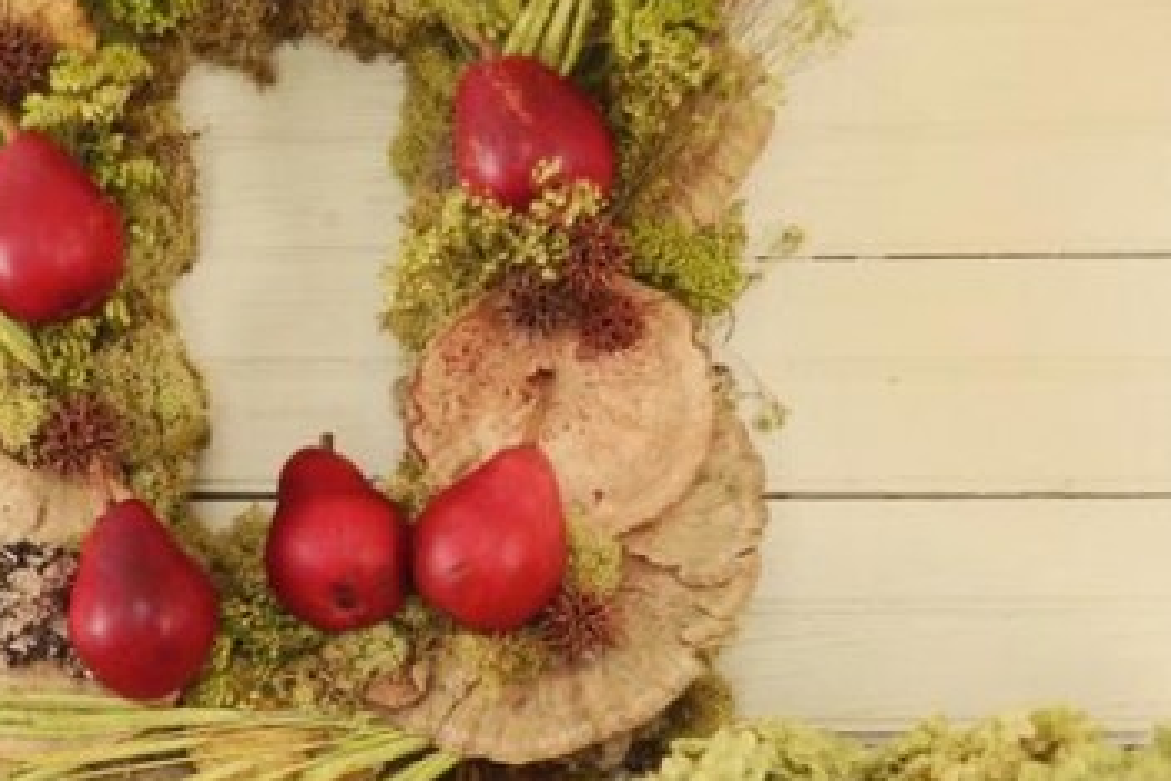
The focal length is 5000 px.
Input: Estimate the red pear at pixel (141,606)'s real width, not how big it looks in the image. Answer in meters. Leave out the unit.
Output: 0.06
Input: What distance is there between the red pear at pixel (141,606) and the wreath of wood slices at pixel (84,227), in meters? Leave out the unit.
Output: 0.17
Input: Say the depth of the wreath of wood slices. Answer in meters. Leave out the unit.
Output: 2.16
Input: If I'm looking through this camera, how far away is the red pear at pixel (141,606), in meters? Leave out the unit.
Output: 2.14
